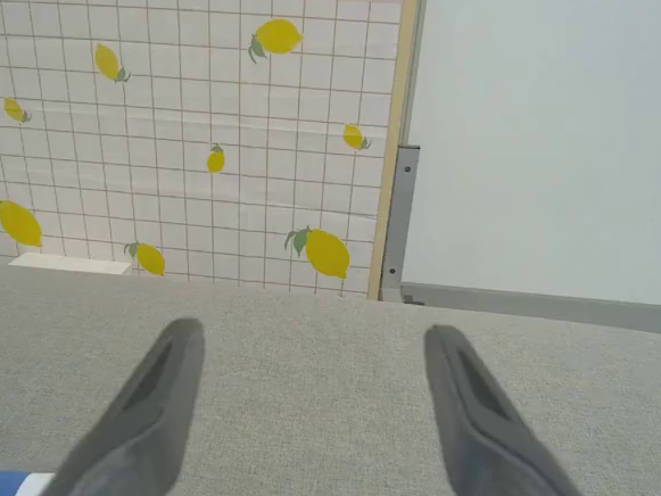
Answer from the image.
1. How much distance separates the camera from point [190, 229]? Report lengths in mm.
1023 mm
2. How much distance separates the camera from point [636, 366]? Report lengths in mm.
453 mm
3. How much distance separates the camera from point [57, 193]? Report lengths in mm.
1018 mm
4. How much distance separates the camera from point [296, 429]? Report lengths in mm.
331 mm
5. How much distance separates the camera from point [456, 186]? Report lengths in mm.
1111 mm
